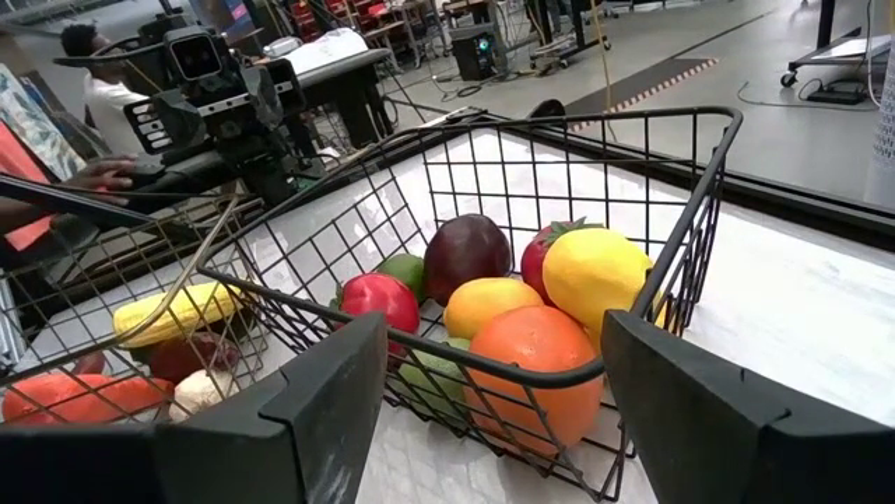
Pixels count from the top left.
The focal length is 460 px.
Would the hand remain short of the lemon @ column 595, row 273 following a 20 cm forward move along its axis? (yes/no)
No.
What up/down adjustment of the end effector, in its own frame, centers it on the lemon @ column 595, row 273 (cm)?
3.5 down
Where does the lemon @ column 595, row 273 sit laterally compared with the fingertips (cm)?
6.2 to the right
